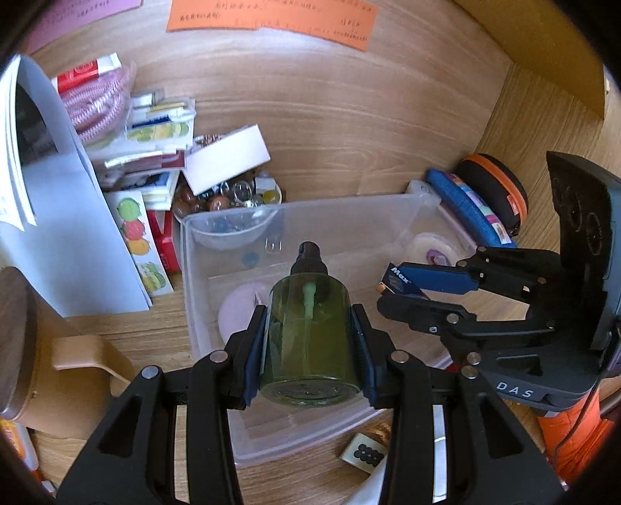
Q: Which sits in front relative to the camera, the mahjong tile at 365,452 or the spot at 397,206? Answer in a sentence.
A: Between the mahjong tile at 365,452 and the spot at 397,206, the one closer to the camera is the mahjong tile at 365,452.
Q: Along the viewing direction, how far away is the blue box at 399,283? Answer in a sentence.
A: The blue box at 399,283 sits 15.0 centimetres from the camera.
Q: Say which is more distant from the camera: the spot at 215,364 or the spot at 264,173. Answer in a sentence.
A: From the camera's viewpoint, the farther of the spot at 215,364 and the spot at 264,173 is the spot at 264,173.
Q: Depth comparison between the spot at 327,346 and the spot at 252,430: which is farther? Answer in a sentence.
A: Between the spot at 327,346 and the spot at 252,430, the object deeper in the scene is the spot at 252,430.
